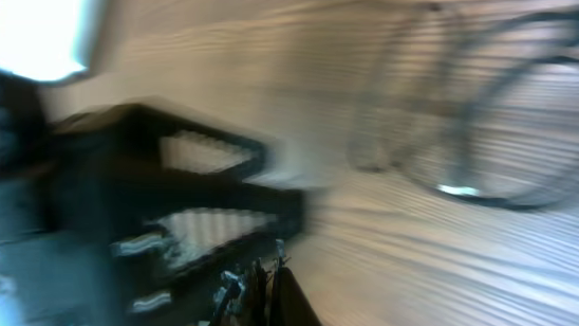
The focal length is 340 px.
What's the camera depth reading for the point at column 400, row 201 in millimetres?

272 mm

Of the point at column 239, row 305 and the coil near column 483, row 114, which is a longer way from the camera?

The coil near column 483, row 114

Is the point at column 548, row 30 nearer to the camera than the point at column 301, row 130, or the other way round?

The point at column 548, row 30

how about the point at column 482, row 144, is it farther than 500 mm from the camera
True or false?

False

